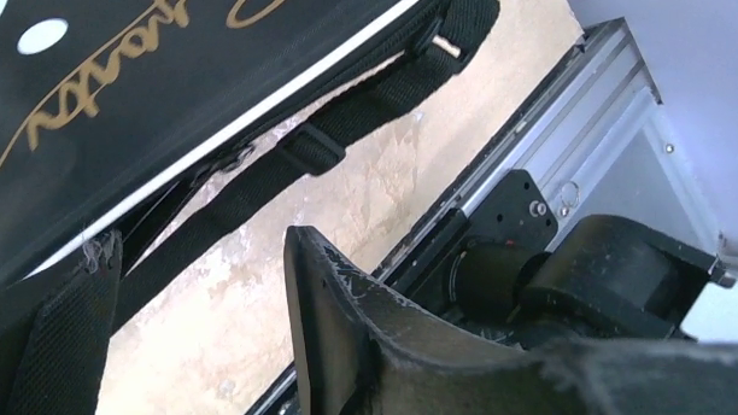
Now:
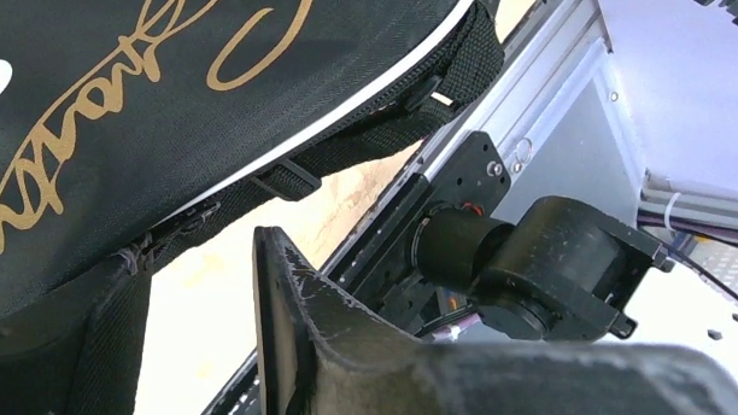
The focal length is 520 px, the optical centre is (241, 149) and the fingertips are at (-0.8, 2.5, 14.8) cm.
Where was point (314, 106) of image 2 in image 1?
[324, 40]
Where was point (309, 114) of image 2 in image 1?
[320, 47]
